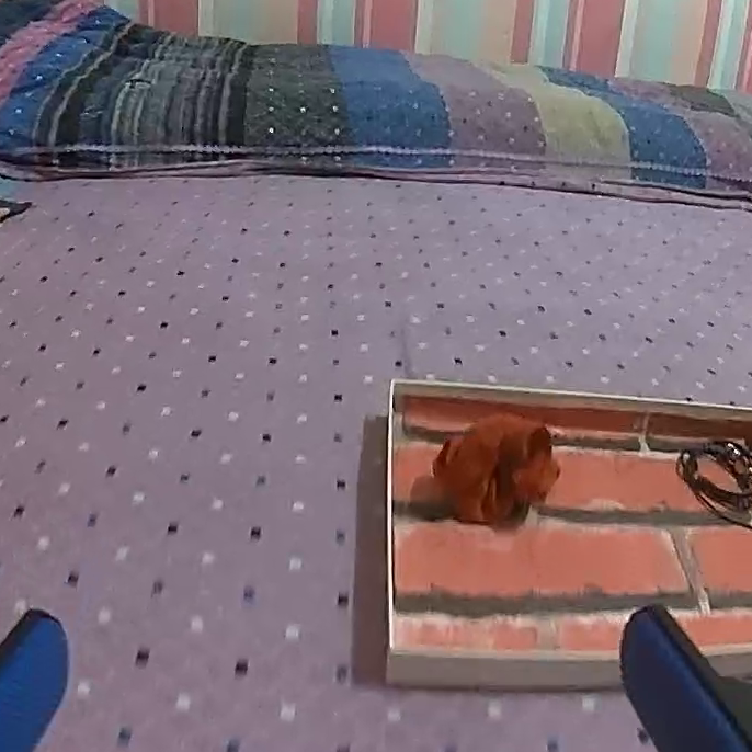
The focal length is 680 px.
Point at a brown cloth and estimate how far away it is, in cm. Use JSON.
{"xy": [500, 467], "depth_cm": 42.5}
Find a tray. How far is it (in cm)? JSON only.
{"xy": [524, 605], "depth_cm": 38.7}
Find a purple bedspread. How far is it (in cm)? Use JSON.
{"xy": [110, 412], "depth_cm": 52.0}
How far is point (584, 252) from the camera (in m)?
0.843
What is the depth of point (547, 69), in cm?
138.4
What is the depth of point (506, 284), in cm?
73.8
